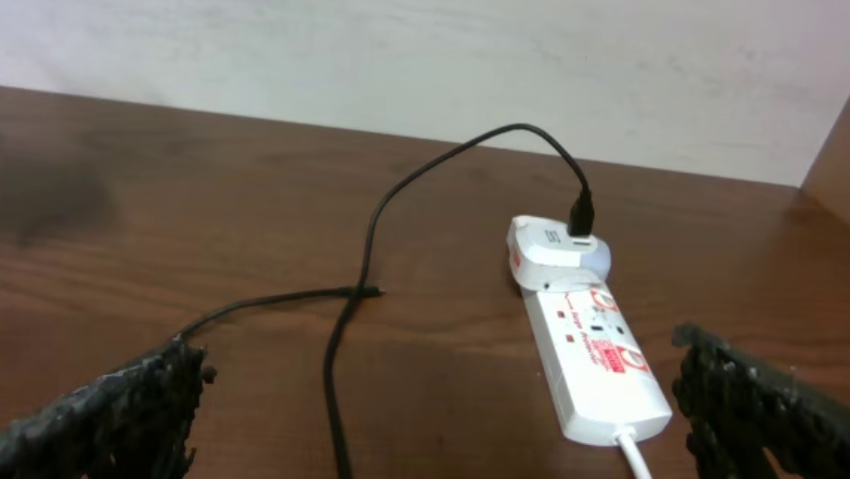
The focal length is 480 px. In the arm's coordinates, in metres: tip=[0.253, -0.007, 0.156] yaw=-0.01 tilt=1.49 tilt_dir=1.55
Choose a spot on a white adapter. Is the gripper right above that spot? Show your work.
White adapter: pixel (610, 403)
Going straight down, the gripper lands: below the image
Offset right in the image ≈ 0.115 m
Offset up in the image ≈ 0.114 m
Image right, in the arm's axes = (cos(yaw), sin(yaw)) = (cos(-0.01), sin(-0.01)) = (1.000, -0.010)
Image up, in the arm's axes = (-sin(yaw), cos(yaw)) = (0.010, 1.000)
Move = offset right × image right + offset up × image up = 0.115 × (1.000, -0.010) + 0.114 × (0.010, 1.000) = (0.116, 0.113) m
New position = tip + move = (0.253, -0.007) + (0.116, 0.113) = (0.369, 0.106) m
Distance to move = √(0.116² + 0.113²) = 0.162 m
Lined up (within 0.02 m)? 0.162 ≥ 0.02, so no
